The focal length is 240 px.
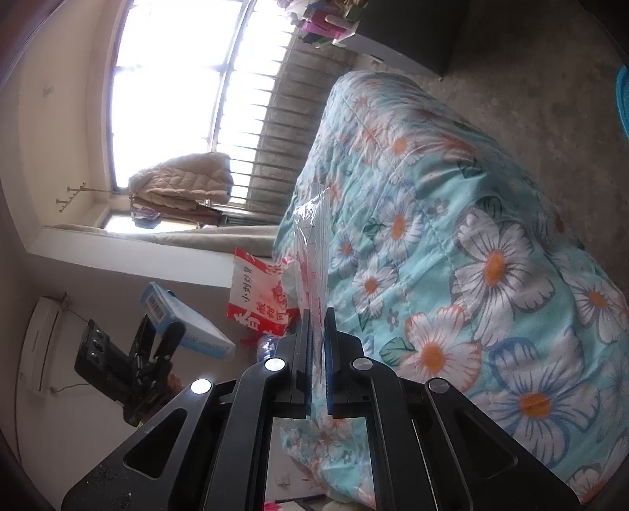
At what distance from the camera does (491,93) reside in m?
0.488

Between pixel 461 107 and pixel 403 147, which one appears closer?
pixel 403 147

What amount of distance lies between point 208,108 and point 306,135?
3.429 feet

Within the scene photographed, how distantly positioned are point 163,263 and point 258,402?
159.0cm

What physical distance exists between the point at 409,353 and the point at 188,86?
266.1 centimetres

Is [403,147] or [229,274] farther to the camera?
[229,274]

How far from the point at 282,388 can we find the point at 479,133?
29.4cm

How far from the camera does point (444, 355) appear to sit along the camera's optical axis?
0.120 m

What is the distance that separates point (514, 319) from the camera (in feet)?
0.285

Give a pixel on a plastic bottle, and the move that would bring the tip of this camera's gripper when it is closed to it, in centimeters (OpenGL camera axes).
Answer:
(267, 346), offset (-10.2, -12.9, -29.8)

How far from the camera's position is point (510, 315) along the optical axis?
8.9cm

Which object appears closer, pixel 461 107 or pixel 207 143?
pixel 461 107

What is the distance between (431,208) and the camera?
0.156 metres

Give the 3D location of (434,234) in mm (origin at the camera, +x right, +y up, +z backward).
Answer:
(76, 16, -150)

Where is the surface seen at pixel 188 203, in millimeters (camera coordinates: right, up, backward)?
(-1130, 463, -1793)

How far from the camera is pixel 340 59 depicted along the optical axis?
161.2 cm

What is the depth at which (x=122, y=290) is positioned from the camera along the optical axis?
1.143 m

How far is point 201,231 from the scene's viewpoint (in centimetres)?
161.4
